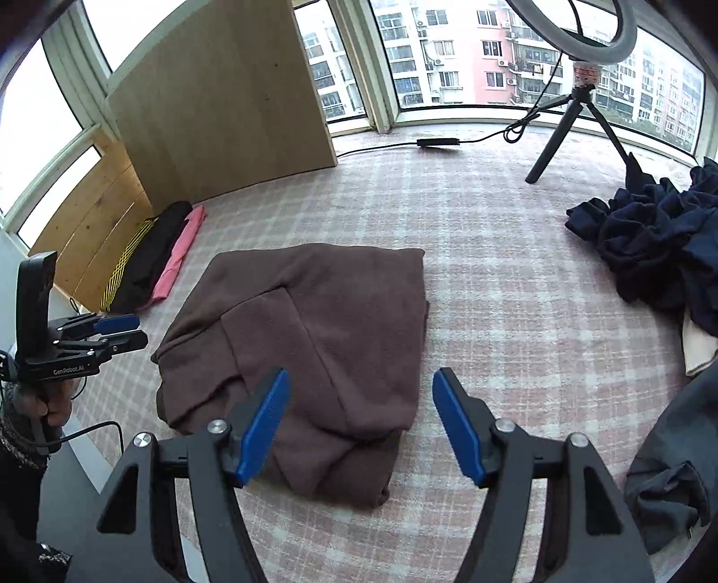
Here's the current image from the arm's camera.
1. Say the depth of the surface at <350, 506>. Report lengths in mm. Roughly is fine.
168 millimeters.
2. Which has the larger depth value, the surface at <238, 202> or the surface at <442, 315>?
The surface at <238, 202>.
3. Need depth of the surface at <231, 130> from the camera. Report lengths in mm. Roughly is fine.
415 millimeters.
4. Of the surface at <397, 144> and the surface at <345, 337>, which lies nearer to the camera?
The surface at <345, 337>.
